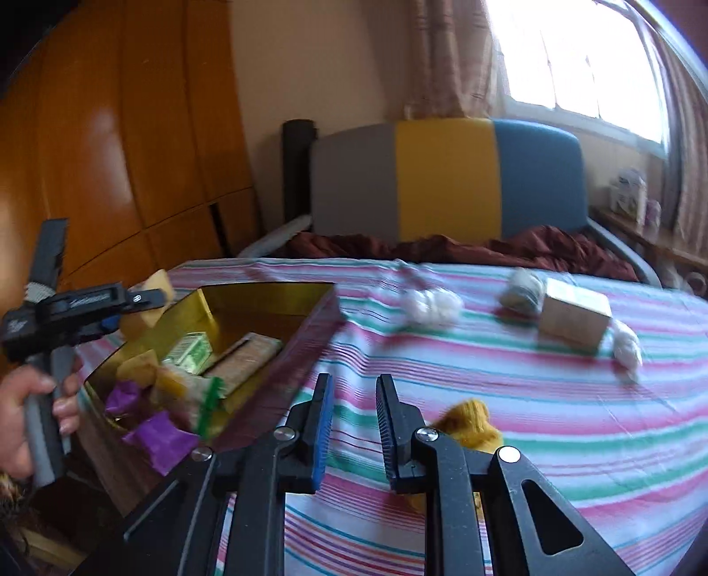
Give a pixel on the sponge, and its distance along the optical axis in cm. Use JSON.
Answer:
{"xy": [156, 317], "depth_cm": 22.6}

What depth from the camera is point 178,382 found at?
21.4cm

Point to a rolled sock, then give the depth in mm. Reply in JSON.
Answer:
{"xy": [522, 287], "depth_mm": 299}

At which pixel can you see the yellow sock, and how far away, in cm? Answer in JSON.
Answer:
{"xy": [471, 425], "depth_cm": 12.4}

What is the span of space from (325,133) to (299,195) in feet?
1.20

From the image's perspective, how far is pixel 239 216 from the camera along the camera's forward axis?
130.5 cm

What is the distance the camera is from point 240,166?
124.7 centimetres

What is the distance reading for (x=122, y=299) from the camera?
16.1 centimetres

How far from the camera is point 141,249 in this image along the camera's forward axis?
798 millimetres

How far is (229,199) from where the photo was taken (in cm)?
122.3

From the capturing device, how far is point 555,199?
703 millimetres

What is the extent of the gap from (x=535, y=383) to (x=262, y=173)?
5.120 feet

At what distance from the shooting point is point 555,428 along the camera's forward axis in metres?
0.17

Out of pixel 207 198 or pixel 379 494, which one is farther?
pixel 207 198

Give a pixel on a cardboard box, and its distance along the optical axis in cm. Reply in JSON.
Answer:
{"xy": [573, 317], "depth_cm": 24.2}

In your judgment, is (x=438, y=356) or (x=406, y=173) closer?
(x=438, y=356)

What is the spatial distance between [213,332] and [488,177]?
930 millimetres

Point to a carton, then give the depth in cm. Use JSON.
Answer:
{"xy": [187, 352], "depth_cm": 27.9}

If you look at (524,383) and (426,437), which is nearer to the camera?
(426,437)

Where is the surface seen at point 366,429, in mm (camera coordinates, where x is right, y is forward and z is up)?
(11, 205, -96)

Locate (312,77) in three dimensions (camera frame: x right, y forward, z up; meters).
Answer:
(-0.198, 0.972, 1.156)

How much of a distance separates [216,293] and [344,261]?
0.823 feet
